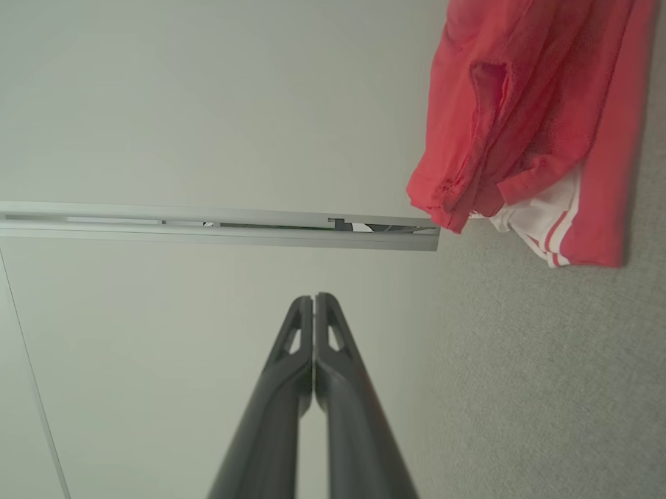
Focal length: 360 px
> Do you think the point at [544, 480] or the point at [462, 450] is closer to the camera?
the point at [544, 480]
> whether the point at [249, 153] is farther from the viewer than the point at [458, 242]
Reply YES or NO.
YES
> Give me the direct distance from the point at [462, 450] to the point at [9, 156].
824 mm
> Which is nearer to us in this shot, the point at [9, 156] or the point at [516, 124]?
the point at [516, 124]
